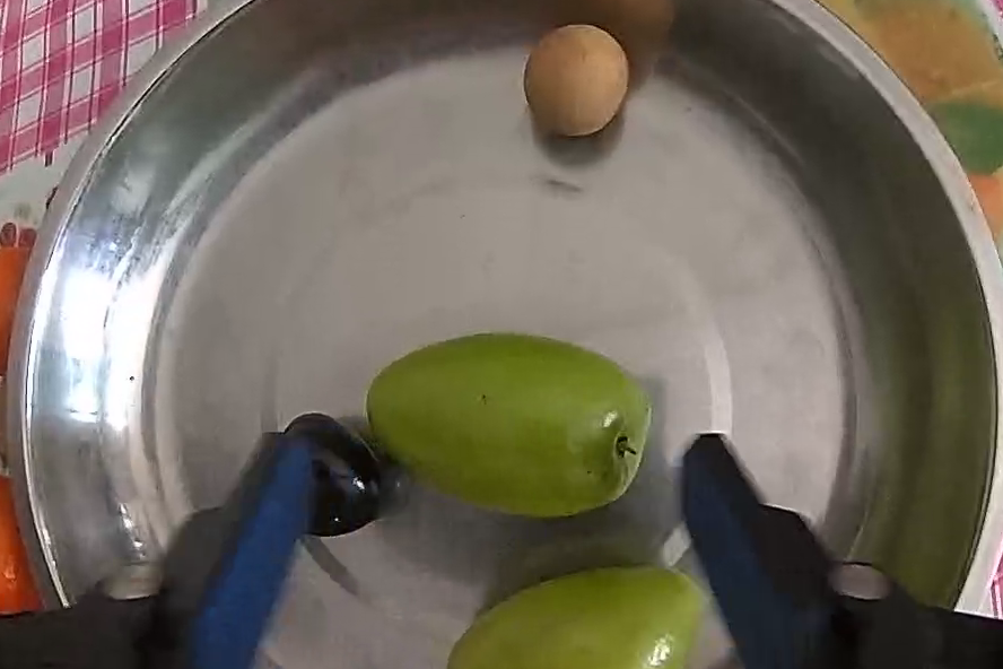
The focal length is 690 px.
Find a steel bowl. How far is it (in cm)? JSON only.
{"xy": [325, 187], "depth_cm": 17.6}
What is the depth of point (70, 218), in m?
0.15
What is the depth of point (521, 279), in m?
0.17
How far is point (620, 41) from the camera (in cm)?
16.5
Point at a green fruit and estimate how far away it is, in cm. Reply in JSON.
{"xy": [507, 420], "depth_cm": 12.6}
